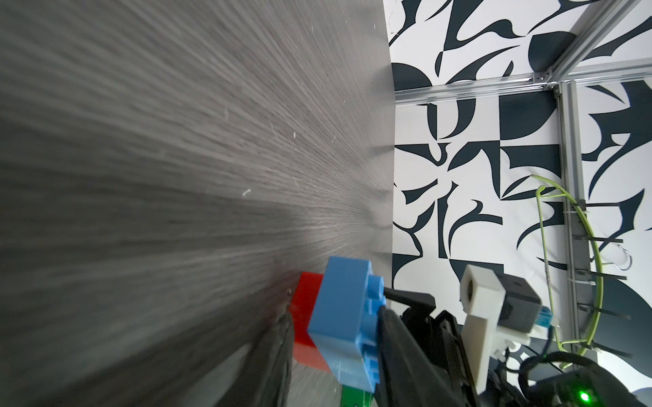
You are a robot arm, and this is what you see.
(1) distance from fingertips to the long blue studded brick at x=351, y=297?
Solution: The long blue studded brick at x=351, y=297 is 19 mm away.
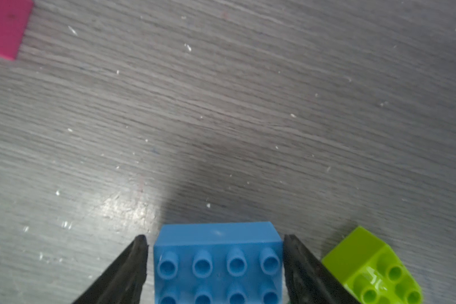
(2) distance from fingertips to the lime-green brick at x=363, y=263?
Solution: The lime-green brick at x=363, y=263 is 72 mm away.
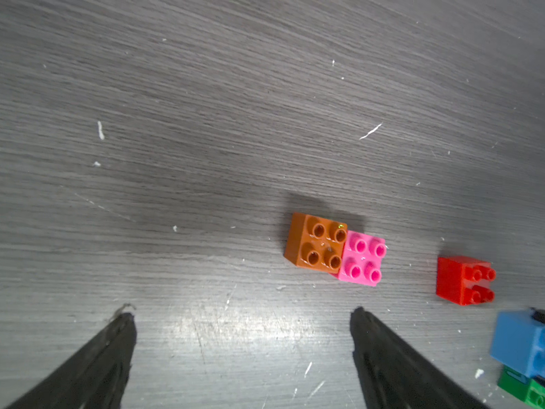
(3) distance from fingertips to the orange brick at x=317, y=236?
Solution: The orange brick at x=317, y=236 is 73 mm away.
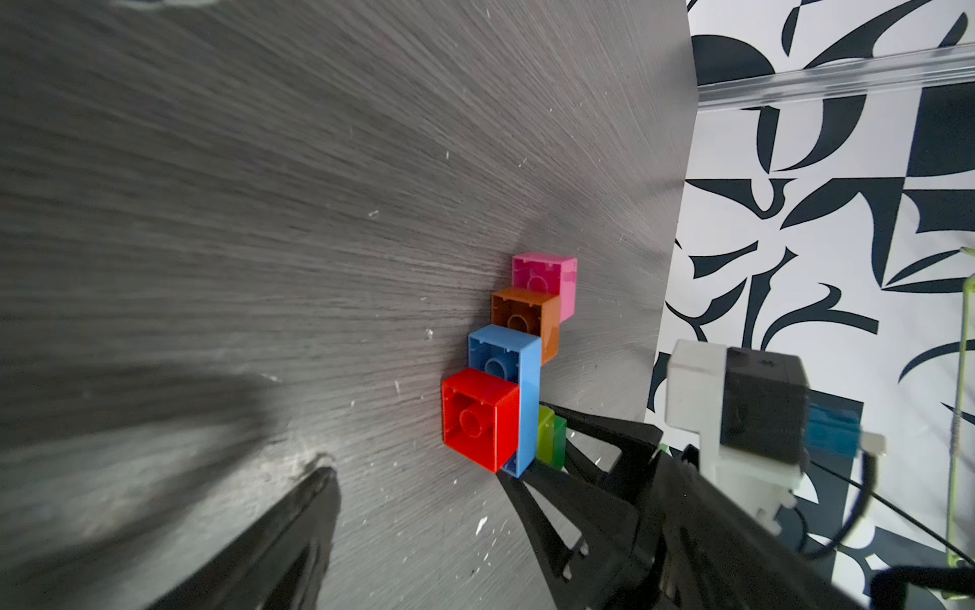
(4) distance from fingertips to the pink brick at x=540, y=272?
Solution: The pink brick at x=540, y=272 is 108 mm away.
